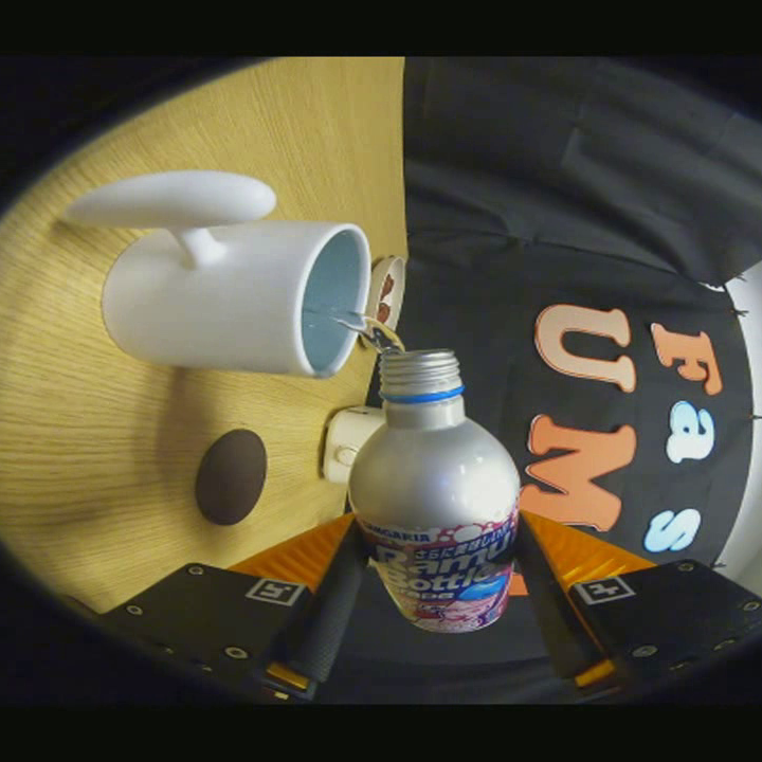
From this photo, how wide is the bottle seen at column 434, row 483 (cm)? about 5.9 cm
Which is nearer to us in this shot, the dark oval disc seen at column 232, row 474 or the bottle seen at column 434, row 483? the bottle
